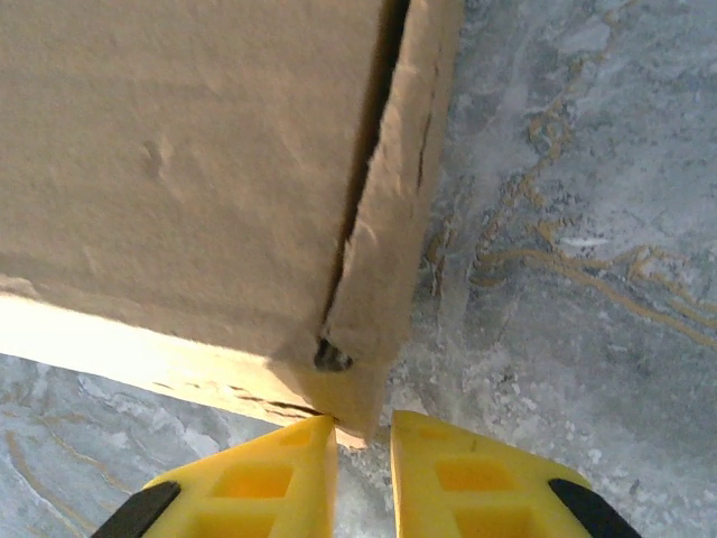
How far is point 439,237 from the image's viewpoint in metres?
0.112

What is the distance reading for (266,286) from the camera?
7.0 centimetres

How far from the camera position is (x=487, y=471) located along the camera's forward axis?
0.232 feet

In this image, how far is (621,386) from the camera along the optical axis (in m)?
0.102

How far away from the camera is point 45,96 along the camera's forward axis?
8.1cm

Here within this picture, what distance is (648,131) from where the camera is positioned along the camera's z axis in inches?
4.03

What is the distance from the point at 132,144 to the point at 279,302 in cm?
3.9

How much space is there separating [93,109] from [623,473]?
136 millimetres

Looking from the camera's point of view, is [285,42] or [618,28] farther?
[618,28]

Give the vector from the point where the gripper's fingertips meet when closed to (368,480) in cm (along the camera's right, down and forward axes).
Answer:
(0.1, 2.0, 2.1)

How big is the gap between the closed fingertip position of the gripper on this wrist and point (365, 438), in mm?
12

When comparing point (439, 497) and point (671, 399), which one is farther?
point (671, 399)

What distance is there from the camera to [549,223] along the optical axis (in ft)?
0.350

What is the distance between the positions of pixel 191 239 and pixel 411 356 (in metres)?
0.064

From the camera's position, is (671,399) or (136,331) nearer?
(136,331)

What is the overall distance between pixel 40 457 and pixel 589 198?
176mm

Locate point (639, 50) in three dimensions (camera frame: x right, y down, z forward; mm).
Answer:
(67, -52, 103)

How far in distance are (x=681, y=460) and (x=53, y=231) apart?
139 millimetres

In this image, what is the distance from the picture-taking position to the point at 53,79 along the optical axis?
8.1 centimetres

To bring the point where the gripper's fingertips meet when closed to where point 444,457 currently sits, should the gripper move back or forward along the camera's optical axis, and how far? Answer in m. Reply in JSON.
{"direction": "back", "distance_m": 0.023}

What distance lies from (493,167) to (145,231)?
0.081 m

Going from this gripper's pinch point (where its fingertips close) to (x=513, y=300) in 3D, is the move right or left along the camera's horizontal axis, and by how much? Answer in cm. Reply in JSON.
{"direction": "right", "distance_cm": 3.7}

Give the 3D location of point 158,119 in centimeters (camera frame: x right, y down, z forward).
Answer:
(-3.6, -2.7, 7.7)

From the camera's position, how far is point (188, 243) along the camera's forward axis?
0.239ft

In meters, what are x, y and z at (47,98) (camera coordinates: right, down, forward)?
(-0.058, -0.032, 0.081)
